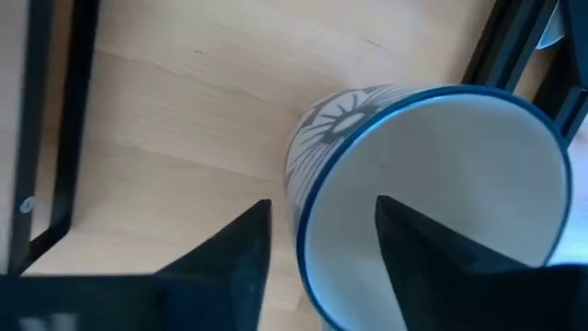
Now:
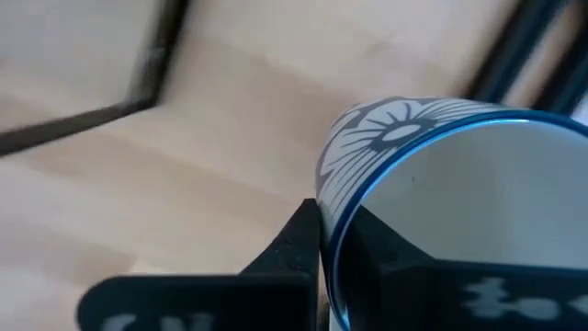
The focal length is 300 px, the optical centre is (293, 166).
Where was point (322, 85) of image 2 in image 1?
[256, 179]
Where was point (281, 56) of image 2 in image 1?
[201, 156]
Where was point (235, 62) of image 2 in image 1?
[147, 172]
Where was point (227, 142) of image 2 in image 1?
[157, 258]
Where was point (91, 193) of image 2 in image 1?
out of view
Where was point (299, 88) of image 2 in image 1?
[231, 188]
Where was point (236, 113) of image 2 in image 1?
[161, 226]
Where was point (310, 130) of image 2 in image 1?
hidden
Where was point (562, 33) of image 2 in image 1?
[522, 82]
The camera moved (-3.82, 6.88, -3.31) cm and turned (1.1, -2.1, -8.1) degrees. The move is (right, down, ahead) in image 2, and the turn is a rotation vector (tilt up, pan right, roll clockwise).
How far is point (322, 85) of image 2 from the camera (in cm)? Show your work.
In image 1: (256, 179)
Lens distortion: small
With the camera's turn undone = (256, 179) rotated by (-1.1, 2.1, 8.1) degrees = (265, 180)
Disparity in y = 180 - 85 = 95 px
Pixels from centre = 180 - 166 = 14 px
Depth = (focal length * move down - pixels from centre * move ahead) / disparity = (300 * 6.88 - 14 * (-3.31)) / 95 = (2064 - (-46.34)) / 95 = 2110.34 / 95 = 22.2 cm
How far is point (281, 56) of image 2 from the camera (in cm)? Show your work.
In image 1: (201, 156)
Lens distortion: small
With the camera's turn undone = (201, 156) rotated by (-1.1, 2.1, 8.1) degrees = (215, 150)
Disparity in y = 150 - 56 = 94 px
Pixels from centre = 150 - 166 = -16 px
Depth = (focal length * move down - pixels from centre * move ahead) / disparity = (300 * 6.88 - (-16) * (-3.31)) / 94 = (2064 - 52.96) / 94 = 2011.04 / 94 = 21.4 cm
